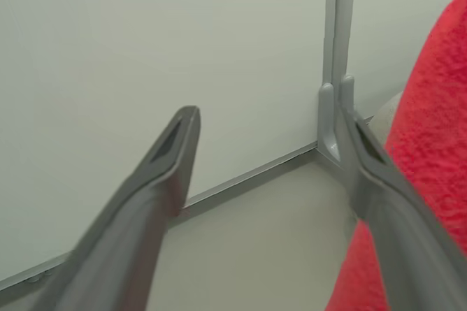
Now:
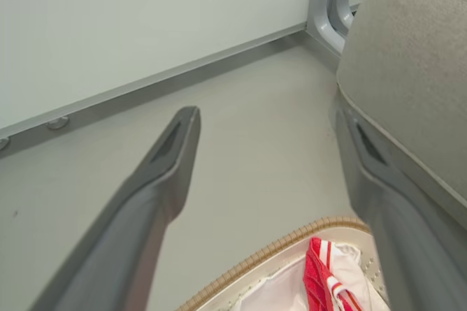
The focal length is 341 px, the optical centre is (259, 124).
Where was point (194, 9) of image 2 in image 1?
[218, 142]
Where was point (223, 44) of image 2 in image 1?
[243, 168]
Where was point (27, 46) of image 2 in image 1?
[78, 185]
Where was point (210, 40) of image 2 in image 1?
[231, 165]
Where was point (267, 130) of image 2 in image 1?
[287, 248]
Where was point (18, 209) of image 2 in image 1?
out of view
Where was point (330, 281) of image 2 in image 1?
out of view
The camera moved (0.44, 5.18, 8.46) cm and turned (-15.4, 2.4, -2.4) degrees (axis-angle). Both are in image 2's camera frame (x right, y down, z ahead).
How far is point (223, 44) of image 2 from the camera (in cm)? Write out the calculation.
Same point in image 1: (243, 168)
Lens distortion: small
Corrected for the turn = (243, 168) rotated by (15.4, -2.4, 2.4) degrees = (229, 75)
Disparity in y = 75 - 44 = 31 px
Pixels from centre = 75 - 124 = -49 px
Depth = (focal length * move down - pixels from centre * move ahead) / disparity = (341 * 5.18 - (-49) * 8.46) / 31 = (1766.38 - (-414.54)) / 31 = 2180.92 / 31 = 70.4 cm
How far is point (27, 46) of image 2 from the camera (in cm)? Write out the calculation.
Same point in image 1: (78, 185)
Lens distortion: too large to triangulate
Depth by eye ~ 50.5 cm
